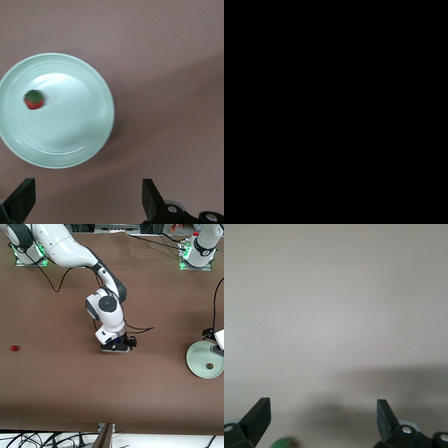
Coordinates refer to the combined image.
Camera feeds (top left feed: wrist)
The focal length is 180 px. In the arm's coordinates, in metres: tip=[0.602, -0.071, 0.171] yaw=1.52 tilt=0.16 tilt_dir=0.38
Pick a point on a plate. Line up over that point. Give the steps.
Plate: at (74, 123)
Going straight down, the gripper lands at: (88, 127)
Offset right in the image ≈ -0.026 m
Offset up in the image ≈ 0.008 m
Image right, in the arm's axes = (cos(yaw), sin(yaw)) = (cos(1.52), sin(1.52)) = (0.051, 0.999)
Image up, in the arm's axes = (-sin(yaw), cos(yaw)) = (-0.999, 0.051)
Move = offset right · image right + offset up · image up = -0.026 · (0.051, 0.999) + 0.008 · (-0.999, 0.051) = (-0.009, -0.026) m
Goal = tip + move = (0.602, -0.071) + (-0.009, -0.026) = (0.593, -0.097) m
Length of the move = √((-0.009)² + (-0.026)²) = 0.028 m
Lined up to begin with (within 0.02 m)? 0.028 ≥ 0.02, so no
